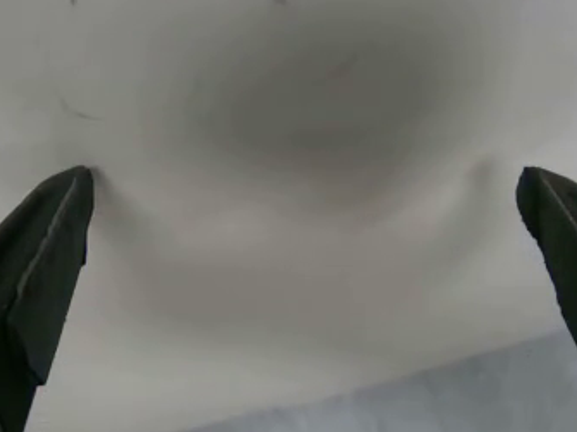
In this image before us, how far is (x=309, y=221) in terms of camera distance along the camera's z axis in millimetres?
187

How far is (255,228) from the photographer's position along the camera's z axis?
0.605 feet

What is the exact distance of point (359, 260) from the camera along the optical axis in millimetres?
233

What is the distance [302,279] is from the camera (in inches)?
9.46

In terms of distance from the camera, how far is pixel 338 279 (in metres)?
0.249
